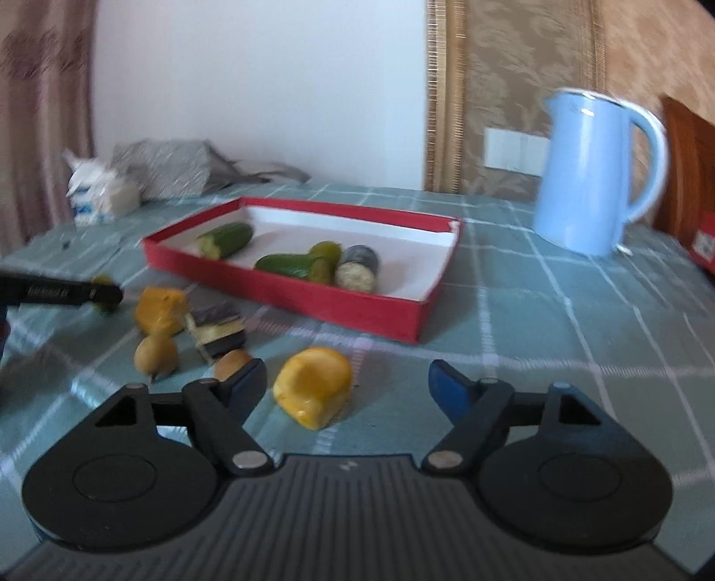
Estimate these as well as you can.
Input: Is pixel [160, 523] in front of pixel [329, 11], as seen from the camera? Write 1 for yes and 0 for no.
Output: 1
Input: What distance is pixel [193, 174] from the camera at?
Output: 58.7 cm
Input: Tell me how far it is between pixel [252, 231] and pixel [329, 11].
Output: 67.5 cm
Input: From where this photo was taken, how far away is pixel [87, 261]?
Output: 36.0 cm
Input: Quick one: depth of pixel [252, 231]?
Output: 36.9 cm
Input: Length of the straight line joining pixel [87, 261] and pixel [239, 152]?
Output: 61.0 cm
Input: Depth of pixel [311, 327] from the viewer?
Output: 24.6 cm
